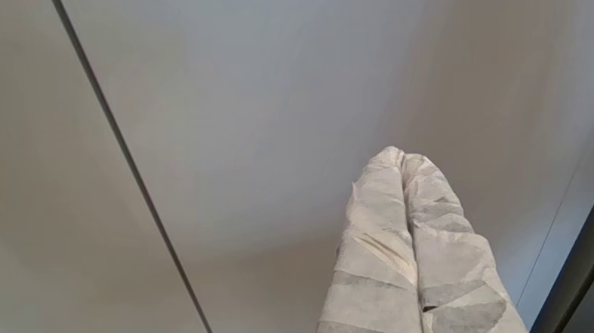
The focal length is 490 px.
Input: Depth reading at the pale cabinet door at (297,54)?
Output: Approx. 0.353 metres.
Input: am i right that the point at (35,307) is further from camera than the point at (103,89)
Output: Yes.
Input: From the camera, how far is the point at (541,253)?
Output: Approx. 0.720 metres.
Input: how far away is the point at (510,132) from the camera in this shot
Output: Approx. 0.494 metres.
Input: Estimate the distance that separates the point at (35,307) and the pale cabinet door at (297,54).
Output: Approx. 0.323 metres.
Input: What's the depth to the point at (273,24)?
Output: Approx. 0.331 metres.
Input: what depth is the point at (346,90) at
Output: Approx. 0.388 metres.
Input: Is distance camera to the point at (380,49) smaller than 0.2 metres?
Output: No.
